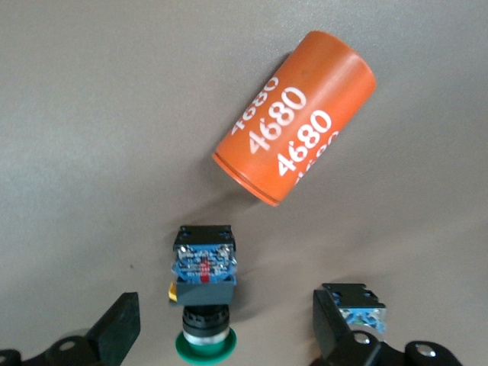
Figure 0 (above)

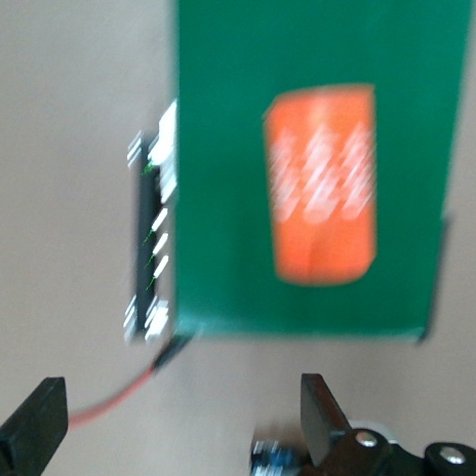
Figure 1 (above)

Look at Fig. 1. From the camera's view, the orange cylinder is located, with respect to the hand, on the right.
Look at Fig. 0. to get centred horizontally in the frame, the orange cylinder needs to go left.
